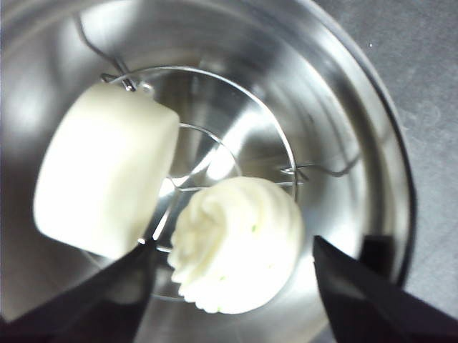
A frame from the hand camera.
- Is it wrong to say the swirled dome isn't to the left of the smooth block at (104, 176)?
a. yes b. no
- b
- If this photo is mirrored horizontally, which side of the swirled dome will the smooth block at (104, 176) be on, right or left?
a. left b. right
- b
